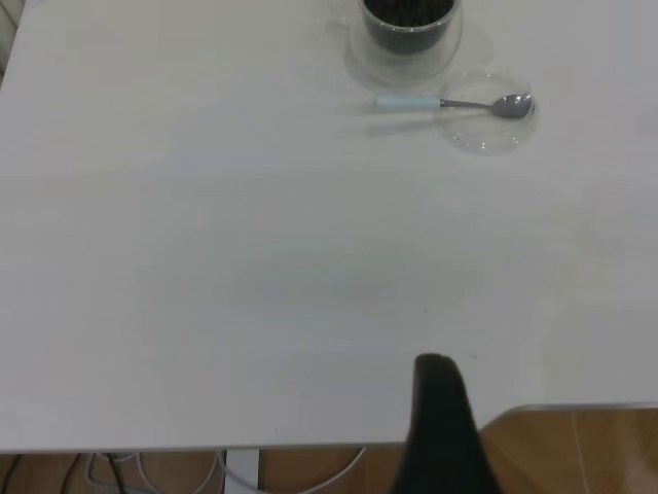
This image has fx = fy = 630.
Can you measure the point at (638, 339) to the point at (286, 477) in cm?
=> ~81 cm
Nearer to camera: the point at (61, 129), or the point at (502, 332)?
=> The point at (502, 332)
Estimate the true distance between the point at (463, 132) and the spoon at (452, 103). (Unit: cm)
=> ~3 cm
depth of the point at (342, 192)
(Unit: cm)
=> ~54 cm
the depth at the spoon at (452, 103) in cm?
=> ~57 cm
Need to know if the point at (171, 238) is further from the camera than the point at (286, 477).
=> No
Which one is more in the foreground, the point at (638, 339) or the point at (463, 132)?
=> The point at (638, 339)
